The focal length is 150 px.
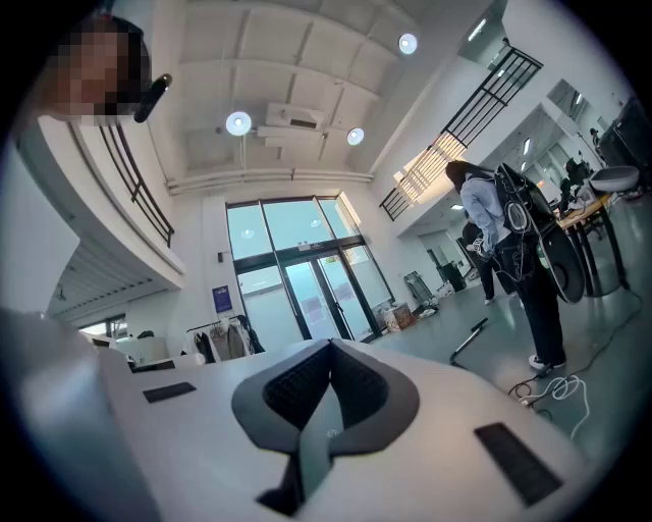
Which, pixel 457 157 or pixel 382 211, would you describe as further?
pixel 382 211

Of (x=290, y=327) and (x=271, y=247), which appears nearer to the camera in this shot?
(x=290, y=327)

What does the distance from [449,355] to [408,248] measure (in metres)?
4.08

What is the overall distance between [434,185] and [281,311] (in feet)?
15.71

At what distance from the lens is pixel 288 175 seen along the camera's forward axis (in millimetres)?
3921

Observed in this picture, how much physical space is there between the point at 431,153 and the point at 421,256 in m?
3.31

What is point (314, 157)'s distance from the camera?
4881 mm

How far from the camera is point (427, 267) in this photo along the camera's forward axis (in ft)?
16.04

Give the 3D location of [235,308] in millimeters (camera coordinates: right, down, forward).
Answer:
(-1652, 786, 2397)

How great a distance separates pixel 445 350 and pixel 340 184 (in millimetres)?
5251

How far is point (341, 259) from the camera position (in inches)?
158.05

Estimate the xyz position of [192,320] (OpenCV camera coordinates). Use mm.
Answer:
(-2344, 970, 2007)

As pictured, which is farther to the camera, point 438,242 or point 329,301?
point 438,242

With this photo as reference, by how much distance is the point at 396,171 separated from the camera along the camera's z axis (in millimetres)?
4342

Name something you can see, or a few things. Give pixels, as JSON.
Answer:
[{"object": "wand", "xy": [469, 342]}]

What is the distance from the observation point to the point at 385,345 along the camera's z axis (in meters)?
2.75

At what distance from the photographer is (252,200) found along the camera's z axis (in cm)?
377.0

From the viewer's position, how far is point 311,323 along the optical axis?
121.28 inches
